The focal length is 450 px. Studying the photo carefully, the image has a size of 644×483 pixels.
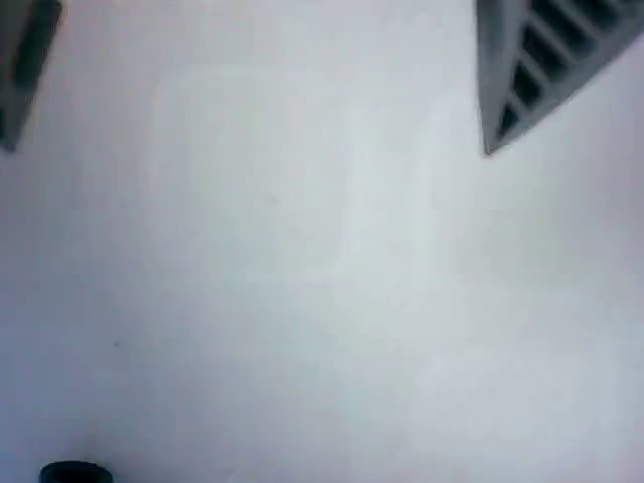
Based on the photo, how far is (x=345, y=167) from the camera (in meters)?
0.27

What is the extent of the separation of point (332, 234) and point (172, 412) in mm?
130

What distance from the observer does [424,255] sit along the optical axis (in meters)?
0.26

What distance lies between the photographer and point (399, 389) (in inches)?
9.57

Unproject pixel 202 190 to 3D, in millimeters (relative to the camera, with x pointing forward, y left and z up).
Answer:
(272, 71, 31)

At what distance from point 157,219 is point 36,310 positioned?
0.09m

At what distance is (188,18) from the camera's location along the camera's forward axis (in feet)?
0.90

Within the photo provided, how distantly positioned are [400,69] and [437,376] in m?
0.18

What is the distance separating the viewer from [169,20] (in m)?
0.27

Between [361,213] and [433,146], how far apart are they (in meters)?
0.06

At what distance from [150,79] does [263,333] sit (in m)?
0.17

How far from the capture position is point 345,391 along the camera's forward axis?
244 mm

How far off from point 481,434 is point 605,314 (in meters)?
0.09

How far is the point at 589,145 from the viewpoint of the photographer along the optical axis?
0.27 m

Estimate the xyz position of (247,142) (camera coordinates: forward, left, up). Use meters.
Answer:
(0.277, 0.046, 0.061)

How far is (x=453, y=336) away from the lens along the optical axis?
248mm

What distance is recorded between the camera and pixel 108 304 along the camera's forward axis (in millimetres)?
261

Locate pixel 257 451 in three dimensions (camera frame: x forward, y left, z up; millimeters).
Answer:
(240, 34, -110)
